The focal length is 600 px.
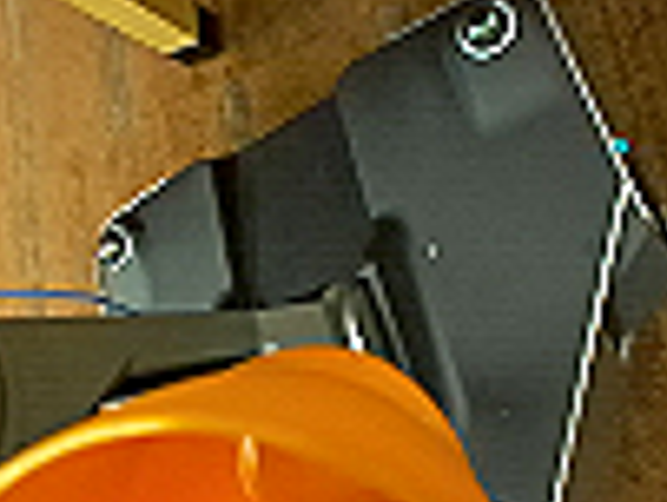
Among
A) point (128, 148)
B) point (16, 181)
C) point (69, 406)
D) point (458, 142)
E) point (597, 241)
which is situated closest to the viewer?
point (69, 406)

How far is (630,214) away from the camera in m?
0.464

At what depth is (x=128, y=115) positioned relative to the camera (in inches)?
47.75

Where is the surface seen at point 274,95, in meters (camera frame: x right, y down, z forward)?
(-0.100, -0.265, 1.027)

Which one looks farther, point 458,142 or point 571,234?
point 458,142

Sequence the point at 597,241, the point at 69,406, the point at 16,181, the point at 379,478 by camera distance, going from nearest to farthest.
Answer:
1. the point at 379,478
2. the point at 69,406
3. the point at 597,241
4. the point at 16,181

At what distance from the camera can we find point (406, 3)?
0.907 metres

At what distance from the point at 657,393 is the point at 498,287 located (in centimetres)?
35.2

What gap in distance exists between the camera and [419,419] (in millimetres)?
127

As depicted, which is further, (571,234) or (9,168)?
(9,168)

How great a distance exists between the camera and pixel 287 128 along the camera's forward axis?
733mm

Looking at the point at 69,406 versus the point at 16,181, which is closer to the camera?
the point at 69,406

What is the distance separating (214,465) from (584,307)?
37.9 centimetres

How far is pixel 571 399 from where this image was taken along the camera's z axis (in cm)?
45.7

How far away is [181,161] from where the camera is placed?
44.54 inches

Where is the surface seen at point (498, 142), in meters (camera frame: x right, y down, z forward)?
(0.148, -0.097, 0.527)

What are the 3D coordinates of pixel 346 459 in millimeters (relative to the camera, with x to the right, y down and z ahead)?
(2, 33, 94)

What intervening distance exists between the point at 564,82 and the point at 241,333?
34.0 cm

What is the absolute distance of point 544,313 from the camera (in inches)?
18.83

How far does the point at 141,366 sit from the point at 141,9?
0.744m

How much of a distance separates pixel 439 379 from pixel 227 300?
0.886 ft

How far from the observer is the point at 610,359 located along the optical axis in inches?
19.45

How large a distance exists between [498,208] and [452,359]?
139mm
